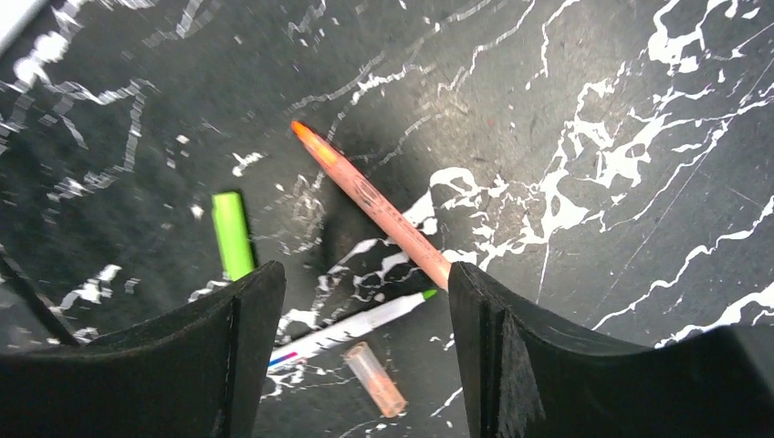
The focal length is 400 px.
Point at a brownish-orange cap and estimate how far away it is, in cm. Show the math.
Pixel: (374, 379)
Opposite edges: (352, 346), (399, 414)
Span in pixels = √((399 - 352)² + (414 - 346)²) = 83 px
True span ≈ 4.2 cm
Depth = focal length × true span / span in pixels = 400 × 4.2 / 83 = 20.2 cm
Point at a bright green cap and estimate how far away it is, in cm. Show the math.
Pixel: (233, 235)
Opposite edges: (216, 239), (249, 232)
Span in pixels = √((249 - 216)² + (239 - 232)²) = 34 px
True span ≈ 1.5 cm
Depth = focal length × true span / span in pixels = 400 × 1.5 / 34 = 17.6 cm
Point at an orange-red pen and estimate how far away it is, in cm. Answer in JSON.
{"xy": [364, 195], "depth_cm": 17.7}
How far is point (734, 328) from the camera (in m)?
0.034
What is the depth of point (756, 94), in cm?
17.2
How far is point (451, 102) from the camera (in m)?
0.177
